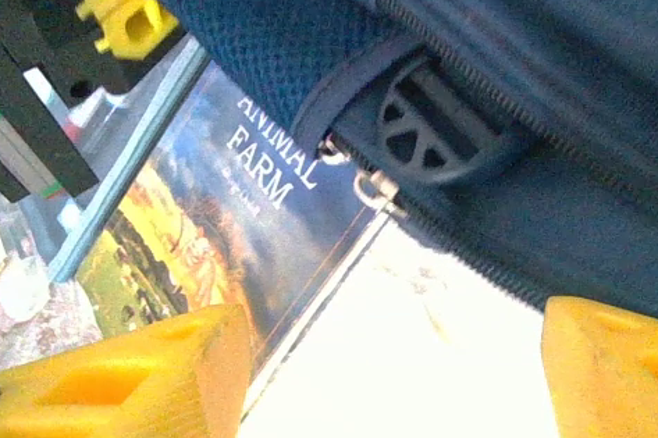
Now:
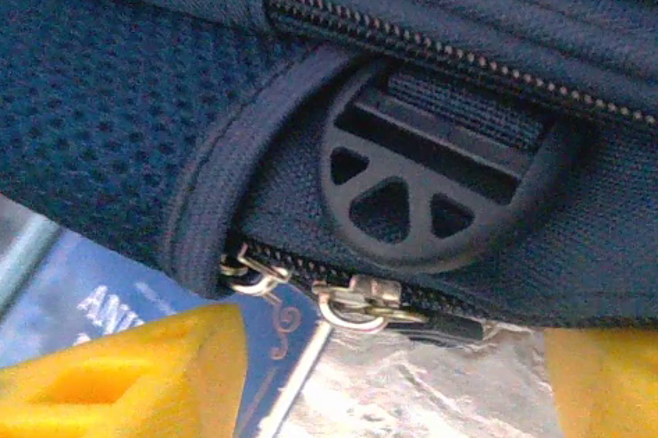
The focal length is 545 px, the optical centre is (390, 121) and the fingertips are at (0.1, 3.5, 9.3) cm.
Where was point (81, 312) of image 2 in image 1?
[239, 109]
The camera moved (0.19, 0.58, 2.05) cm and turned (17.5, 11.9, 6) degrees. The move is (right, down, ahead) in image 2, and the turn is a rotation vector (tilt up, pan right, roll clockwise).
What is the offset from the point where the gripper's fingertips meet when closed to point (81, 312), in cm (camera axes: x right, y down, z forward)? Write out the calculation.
Same point in image 1: (239, 109)
Lens distortion: small, but there's too little parallax to triangulate reliably
Depth: about 24.9 cm
Right of the camera: about -14.3 cm
Down from the camera: about 8.8 cm
Offset = (right, down, depth) - fingertips = (-14.3, 8.8, 24.9) - (0.1, 3.5, 9.3) = (-14.4, 5.3, 15.6) cm
If I closed now, would that point be between the fingertips? no
